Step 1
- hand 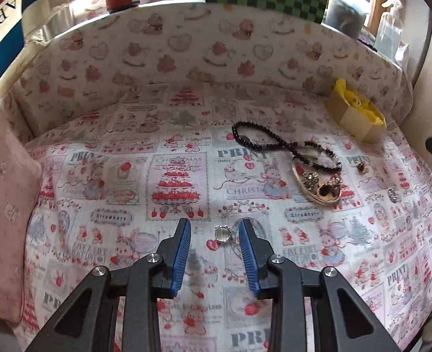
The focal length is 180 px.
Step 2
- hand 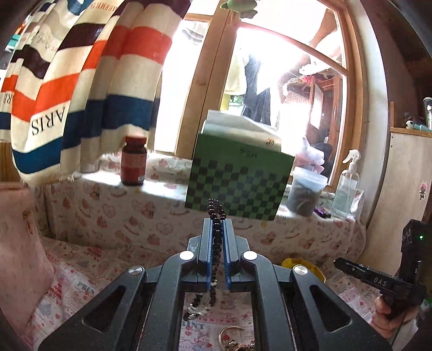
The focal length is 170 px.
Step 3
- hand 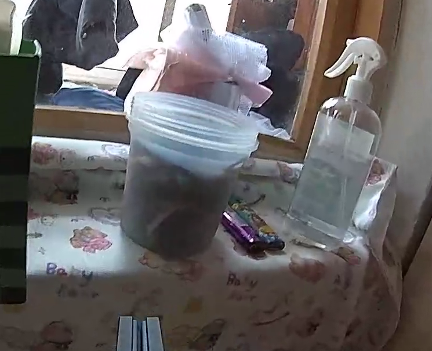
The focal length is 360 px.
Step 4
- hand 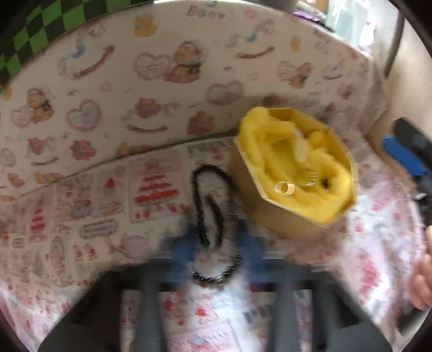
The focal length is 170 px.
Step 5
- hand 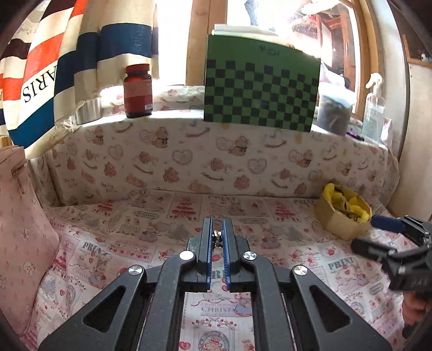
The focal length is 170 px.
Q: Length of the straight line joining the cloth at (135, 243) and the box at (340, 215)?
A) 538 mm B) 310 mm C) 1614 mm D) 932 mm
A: B
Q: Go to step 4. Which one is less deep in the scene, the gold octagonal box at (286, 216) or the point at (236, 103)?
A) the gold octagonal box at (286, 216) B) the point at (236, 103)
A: A
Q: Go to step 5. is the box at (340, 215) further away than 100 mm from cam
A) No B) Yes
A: B
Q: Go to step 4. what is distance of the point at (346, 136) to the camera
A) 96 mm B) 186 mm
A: B
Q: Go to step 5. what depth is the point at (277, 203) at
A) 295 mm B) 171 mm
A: A
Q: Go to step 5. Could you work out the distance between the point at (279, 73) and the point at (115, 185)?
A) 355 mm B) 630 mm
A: A
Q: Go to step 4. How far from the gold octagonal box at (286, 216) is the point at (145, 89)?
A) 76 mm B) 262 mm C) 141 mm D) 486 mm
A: C
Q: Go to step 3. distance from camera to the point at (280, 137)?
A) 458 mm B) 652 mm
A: A
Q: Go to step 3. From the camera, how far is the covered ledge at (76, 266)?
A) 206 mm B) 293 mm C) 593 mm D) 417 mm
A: A
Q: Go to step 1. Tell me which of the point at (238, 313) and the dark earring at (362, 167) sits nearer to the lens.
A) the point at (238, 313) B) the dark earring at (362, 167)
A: A
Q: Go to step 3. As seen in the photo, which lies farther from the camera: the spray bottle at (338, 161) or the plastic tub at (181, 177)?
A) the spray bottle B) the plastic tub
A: A
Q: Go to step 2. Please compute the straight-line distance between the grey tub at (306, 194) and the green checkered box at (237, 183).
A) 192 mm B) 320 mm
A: A
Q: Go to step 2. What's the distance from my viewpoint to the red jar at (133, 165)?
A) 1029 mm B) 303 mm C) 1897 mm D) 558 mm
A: B
